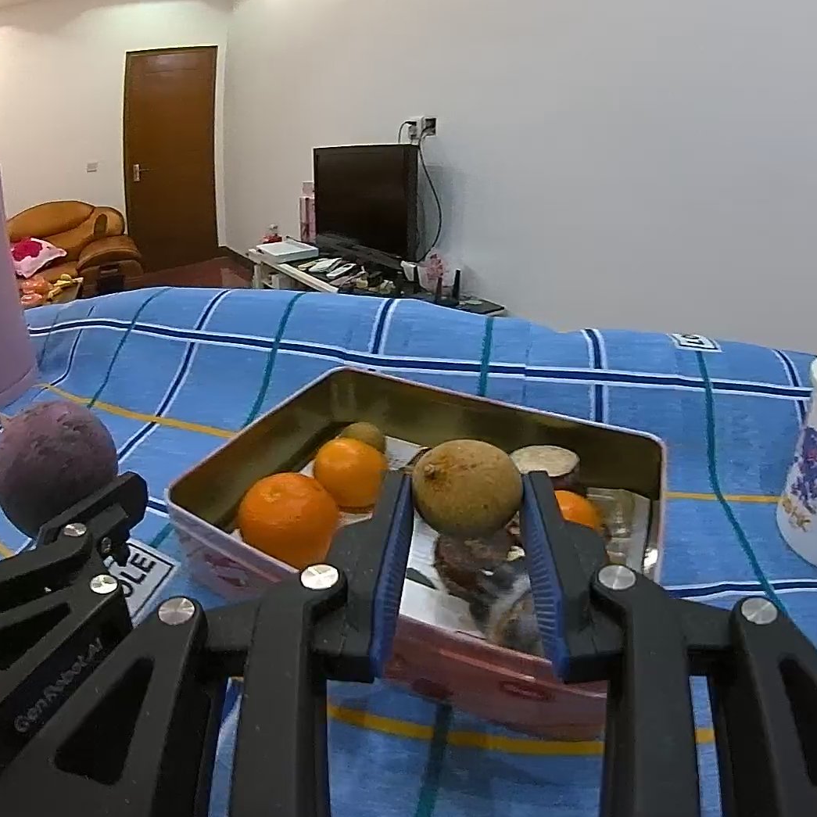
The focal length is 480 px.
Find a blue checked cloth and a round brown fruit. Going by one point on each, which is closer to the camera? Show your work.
Blue checked cloth: at (228, 350), depth ≈ 34.3 cm
Round brown fruit: at (467, 488), depth ≈ 10.8 cm
Comparison: 10.8 < 34.3
Answer: round brown fruit
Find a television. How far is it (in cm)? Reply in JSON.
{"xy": [363, 184], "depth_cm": 187.5}
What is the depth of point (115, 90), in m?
2.870
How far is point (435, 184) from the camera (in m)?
1.779
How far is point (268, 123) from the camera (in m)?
2.841
